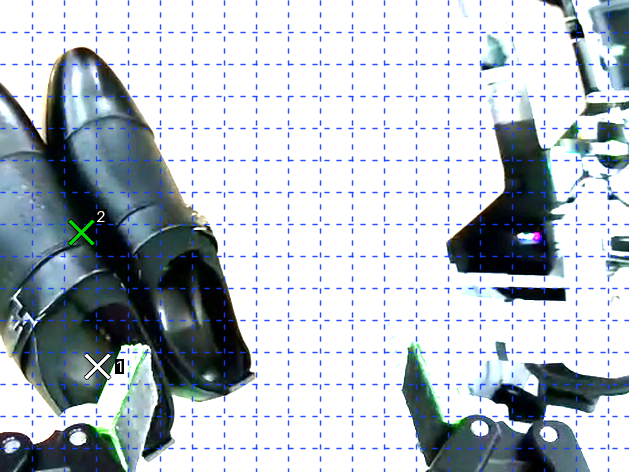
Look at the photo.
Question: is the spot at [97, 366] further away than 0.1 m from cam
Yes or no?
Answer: Yes

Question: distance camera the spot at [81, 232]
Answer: Around 0.242 m

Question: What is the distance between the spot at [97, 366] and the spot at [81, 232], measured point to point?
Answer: Around 0.080 m

